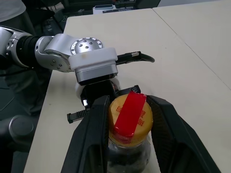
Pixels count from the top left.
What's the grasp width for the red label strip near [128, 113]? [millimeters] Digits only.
11

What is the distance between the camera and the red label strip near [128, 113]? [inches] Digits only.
3.1

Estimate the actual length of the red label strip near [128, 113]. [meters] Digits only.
0.026

